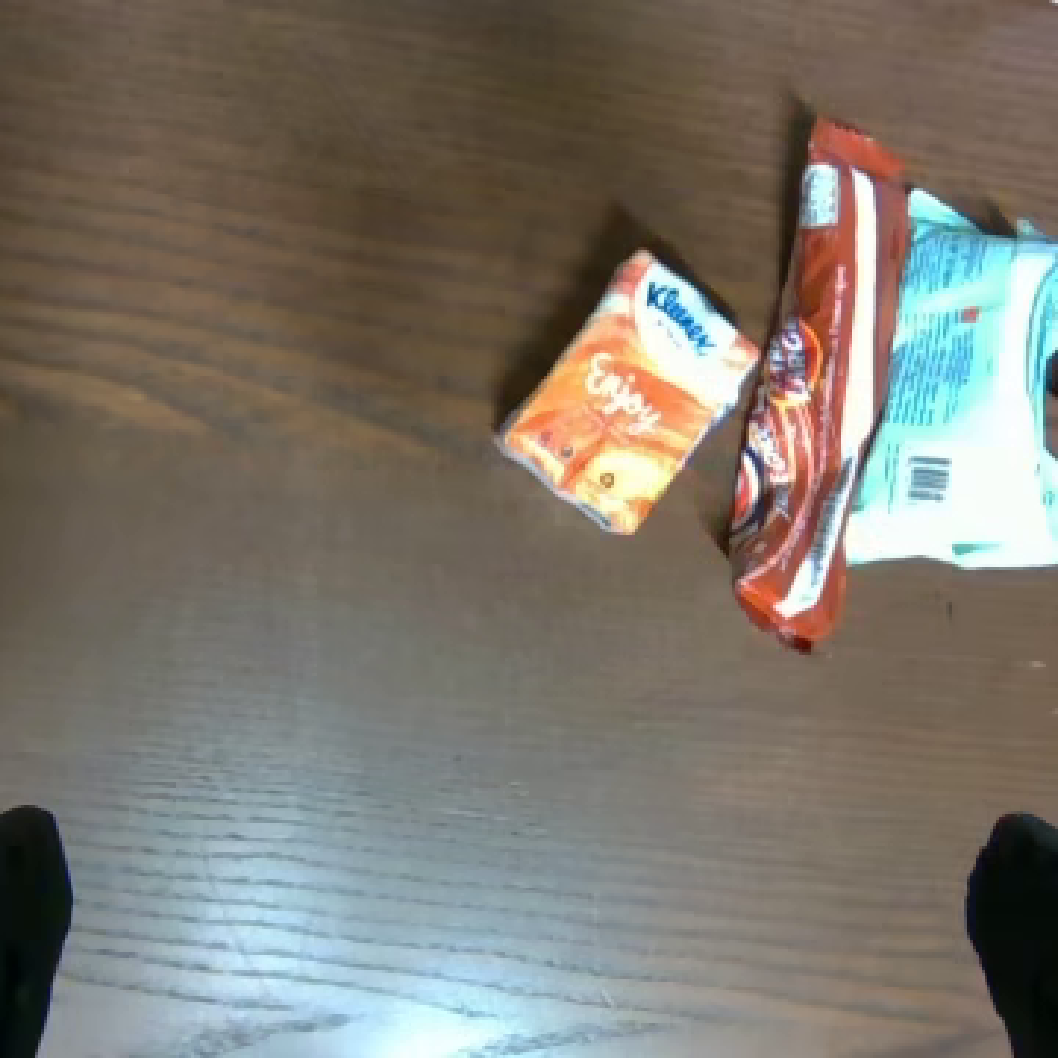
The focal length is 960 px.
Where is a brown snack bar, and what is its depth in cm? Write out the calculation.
Pixel: (830, 351)
Opposite edges: (772, 629), (869, 142)
Apparent size = sqrt((869 - 772)^2 + (629 - 142)^2) = 497 px
Physical size: about 16.2 cm
Depth = focal length * physical size / apparent size = 960 * 16.2 / 497 = 31.3 cm
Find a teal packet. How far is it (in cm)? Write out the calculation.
Pixel: (971, 501)
Opposite edges: (978, 569), (994, 237)
Apparent size = sqrt((994 - 978)^2 + (569 - 237)^2) = 332 px
Physical size: about 10.5 cm
Depth = focal length * physical size / apparent size = 960 * 10.5 / 332 = 30.4 cm
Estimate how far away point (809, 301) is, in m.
0.302
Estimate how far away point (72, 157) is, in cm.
29.9
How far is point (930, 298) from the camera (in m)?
0.302
